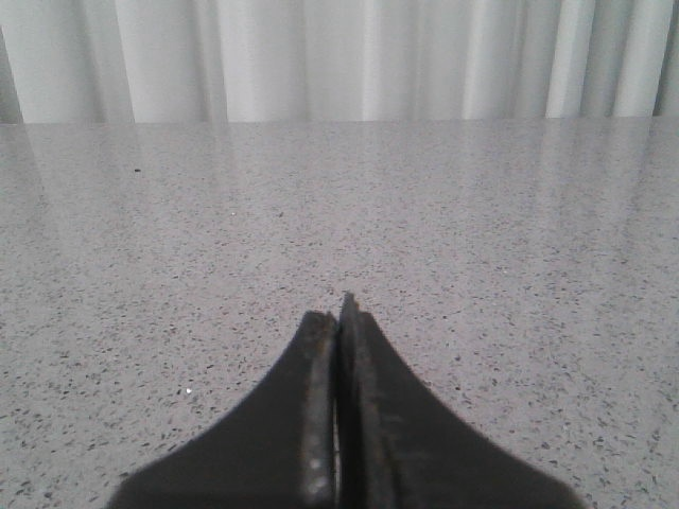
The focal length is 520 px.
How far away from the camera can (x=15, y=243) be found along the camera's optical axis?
36.6cm

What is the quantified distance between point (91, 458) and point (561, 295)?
23.6 cm

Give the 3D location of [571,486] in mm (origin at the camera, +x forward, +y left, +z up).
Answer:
(176, -77, -86)

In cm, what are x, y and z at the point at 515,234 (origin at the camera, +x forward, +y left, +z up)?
(35.6, -11.9, -0.3)

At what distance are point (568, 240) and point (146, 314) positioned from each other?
0.872 ft

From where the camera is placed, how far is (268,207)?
416 mm

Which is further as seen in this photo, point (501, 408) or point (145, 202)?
point (145, 202)

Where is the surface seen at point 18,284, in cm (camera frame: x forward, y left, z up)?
(31.2, 19.2, -3.2)

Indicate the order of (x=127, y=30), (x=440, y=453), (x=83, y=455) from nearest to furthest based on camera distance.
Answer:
(x=440, y=453), (x=83, y=455), (x=127, y=30)

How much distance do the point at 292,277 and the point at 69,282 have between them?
133mm

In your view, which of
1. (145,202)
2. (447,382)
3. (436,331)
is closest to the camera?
(447,382)

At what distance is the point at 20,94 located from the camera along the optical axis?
682 millimetres

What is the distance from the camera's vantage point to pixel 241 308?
28.1 cm

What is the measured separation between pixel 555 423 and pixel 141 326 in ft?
0.651

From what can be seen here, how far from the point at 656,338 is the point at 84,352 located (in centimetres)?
27.2

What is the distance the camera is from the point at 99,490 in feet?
0.593

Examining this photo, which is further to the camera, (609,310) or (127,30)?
(127,30)

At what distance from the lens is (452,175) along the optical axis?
47.7 cm

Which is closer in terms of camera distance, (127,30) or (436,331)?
(436,331)

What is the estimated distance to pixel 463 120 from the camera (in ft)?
2.224

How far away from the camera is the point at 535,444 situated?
0.193m

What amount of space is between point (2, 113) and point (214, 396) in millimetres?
683

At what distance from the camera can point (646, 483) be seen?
17.7 centimetres
